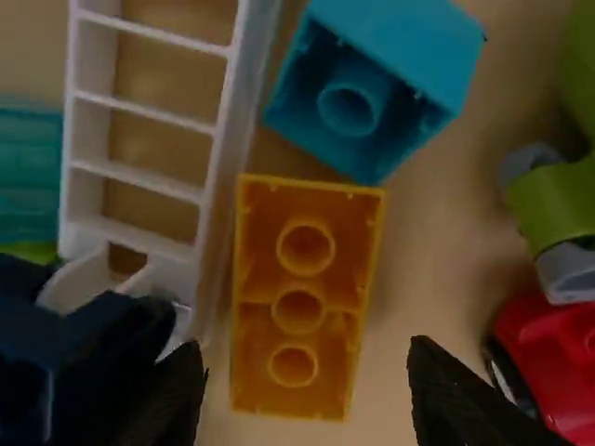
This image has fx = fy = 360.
Q: Depth of the point at (74, 21) from the viewer?
(A) 0.05 m
(B) 0.08 m
(C) 0.13 m
A: (B) 0.08 m
Q: Estimate the real-world distance between the point at (509, 426) and the point at (270, 335).
(A) 0.03 m
(B) 0.05 m
(C) 0.02 m
(D) 0.01 m
A: (B) 0.05 m
Q: camera to the point at (482, 67) distance pls
(A) 0.09 m
(B) 0.06 m
A: (A) 0.09 m
Q: the camera and the point at (507, 264) more than 0.3 m apart?
(A) Yes
(B) No
A: (B) No
Q: Report the depth value at the point at (509, 426).
(A) 0.05 m
(B) 0.10 m
A: (A) 0.05 m
Q: Give me the range from the camera to the point at (270, 335).
(A) 0.03 m
(B) 0.09 m
(C) 0.16 m
(D) 0.05 m
A: (B) 0.09 m
